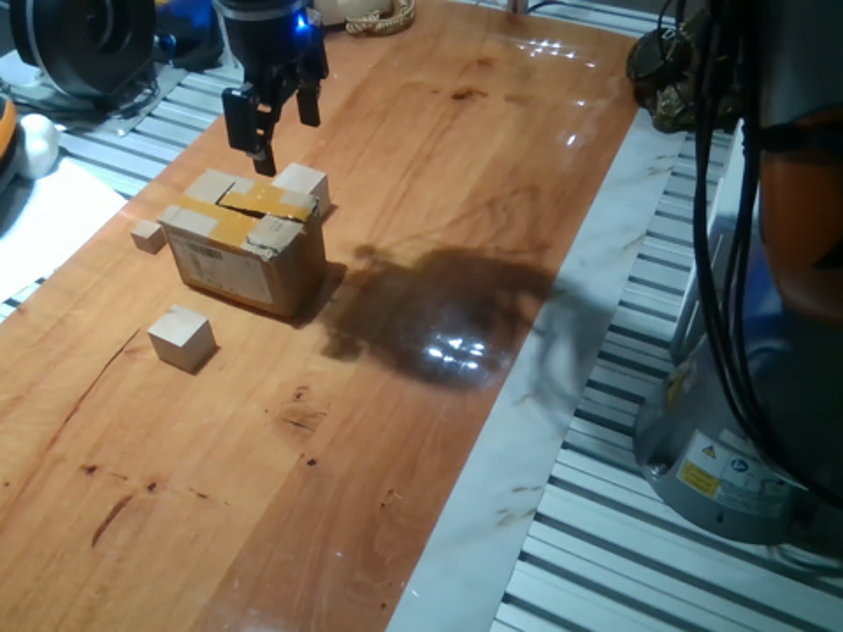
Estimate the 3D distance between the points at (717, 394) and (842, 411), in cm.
9.4
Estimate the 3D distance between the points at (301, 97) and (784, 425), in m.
0.554
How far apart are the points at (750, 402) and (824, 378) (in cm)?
5.9
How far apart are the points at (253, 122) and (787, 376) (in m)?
0.509
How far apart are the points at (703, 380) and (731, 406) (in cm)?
3.4
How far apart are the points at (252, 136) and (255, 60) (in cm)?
6.7
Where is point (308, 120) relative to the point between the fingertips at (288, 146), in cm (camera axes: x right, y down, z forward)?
1.8, -3.3, 2.2
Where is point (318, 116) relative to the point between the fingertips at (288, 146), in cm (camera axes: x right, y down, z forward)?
3.0, -3.4, 1.3
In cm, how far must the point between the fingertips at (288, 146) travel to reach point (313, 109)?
4.8
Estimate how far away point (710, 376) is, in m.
0.699
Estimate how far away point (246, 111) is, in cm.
72.7
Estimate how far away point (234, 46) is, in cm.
72.8
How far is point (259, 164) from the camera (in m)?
0.791
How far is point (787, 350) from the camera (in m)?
0.658
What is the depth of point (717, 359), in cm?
69.2
